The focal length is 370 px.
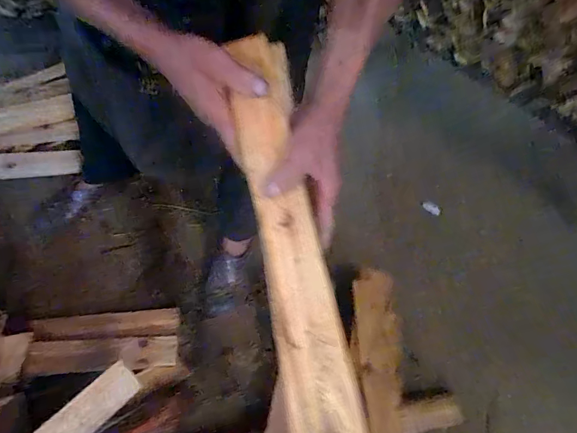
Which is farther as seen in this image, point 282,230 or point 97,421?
point 97,421

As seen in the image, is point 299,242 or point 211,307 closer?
point 299,242

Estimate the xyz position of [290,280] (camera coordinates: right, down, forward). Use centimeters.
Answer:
(0.2, 6.5, 37.6)

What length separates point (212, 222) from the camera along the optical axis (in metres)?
0.790

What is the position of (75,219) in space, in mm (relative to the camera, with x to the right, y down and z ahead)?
(-477, 6, 806)

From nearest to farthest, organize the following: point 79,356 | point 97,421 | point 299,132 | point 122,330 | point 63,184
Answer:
point 299,132 < point 97,421 < point 79,356 < point 122,330 < point 63,184

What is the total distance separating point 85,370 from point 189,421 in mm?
191

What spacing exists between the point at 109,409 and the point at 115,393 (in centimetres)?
2.1

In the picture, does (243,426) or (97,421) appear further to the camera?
(243,426)

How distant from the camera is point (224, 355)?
68.6 centimetres

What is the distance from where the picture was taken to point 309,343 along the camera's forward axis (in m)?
0.375

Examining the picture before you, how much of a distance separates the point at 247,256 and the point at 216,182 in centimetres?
17.4

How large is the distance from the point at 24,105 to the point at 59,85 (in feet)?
0.318

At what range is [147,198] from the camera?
0.831m

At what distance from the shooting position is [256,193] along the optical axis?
37.4cm

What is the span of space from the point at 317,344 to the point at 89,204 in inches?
26.82

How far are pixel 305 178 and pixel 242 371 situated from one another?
0.460m

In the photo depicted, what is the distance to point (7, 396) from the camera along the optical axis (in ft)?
1.630

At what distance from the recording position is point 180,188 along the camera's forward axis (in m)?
0.829

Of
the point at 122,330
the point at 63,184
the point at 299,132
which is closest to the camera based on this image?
the point at 299,132

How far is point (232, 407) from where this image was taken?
0.640m

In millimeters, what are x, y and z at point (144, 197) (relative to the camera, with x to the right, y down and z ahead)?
(-329, -43, 831)

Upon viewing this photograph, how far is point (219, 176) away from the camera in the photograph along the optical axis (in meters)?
0.793
